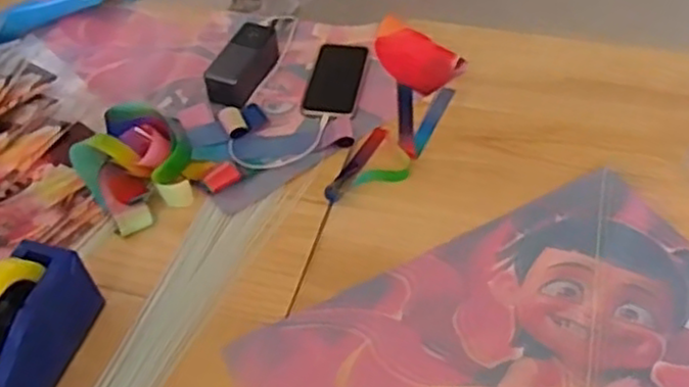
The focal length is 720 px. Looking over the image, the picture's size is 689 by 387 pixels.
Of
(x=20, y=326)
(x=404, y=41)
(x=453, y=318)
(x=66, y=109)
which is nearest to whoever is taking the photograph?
(x=20, y=326)

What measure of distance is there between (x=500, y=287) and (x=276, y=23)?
55.7 centimetres

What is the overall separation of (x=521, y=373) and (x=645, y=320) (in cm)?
15.0

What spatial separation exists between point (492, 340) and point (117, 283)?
0.416 metres

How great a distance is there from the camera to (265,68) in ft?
3.406

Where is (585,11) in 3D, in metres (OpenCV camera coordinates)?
(0.651, -0.486, 2.008)

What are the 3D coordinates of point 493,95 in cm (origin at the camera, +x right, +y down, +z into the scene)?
(20.2, -13.1, 99.8)

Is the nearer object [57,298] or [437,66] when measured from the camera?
[57,298]

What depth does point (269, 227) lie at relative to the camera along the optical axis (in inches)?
33.96

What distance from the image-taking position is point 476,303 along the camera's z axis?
77.4cm

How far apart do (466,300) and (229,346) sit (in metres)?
0.259

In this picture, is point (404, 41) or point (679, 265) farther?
point (404, 41)

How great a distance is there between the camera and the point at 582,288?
778mm

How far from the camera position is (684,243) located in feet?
2.699

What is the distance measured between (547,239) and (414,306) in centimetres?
18.2

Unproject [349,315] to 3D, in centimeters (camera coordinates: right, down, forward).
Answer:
(0.5, 13.3, 77.8)

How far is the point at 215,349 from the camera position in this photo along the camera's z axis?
0.749 metres

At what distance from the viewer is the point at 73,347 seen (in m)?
0.742

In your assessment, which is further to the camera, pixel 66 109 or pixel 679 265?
pixel 66 109

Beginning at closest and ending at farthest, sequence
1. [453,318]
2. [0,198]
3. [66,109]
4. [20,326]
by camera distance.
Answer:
[20,326] < [453,318] < [0,198] < [66,109]

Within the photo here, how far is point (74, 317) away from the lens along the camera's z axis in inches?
29.32

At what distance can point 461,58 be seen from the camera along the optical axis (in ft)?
3.425

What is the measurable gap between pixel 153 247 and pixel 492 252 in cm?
39.3
